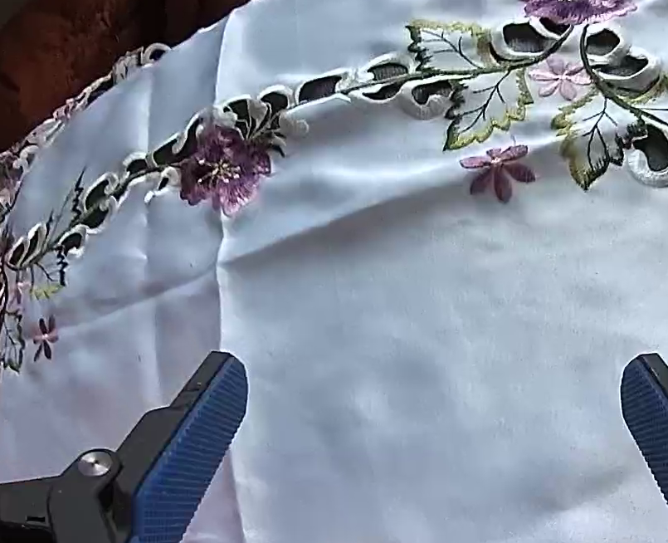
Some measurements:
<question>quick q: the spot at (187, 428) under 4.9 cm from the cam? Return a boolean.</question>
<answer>False</answer>
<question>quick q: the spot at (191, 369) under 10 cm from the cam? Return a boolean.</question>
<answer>False</answer>
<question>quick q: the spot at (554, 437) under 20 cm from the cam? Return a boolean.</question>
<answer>True</answer>
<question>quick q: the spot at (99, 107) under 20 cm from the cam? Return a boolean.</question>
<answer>False</answer>
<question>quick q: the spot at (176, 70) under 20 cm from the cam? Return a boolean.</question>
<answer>False</answer>
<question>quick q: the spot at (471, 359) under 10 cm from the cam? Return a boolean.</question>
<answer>False</answer>
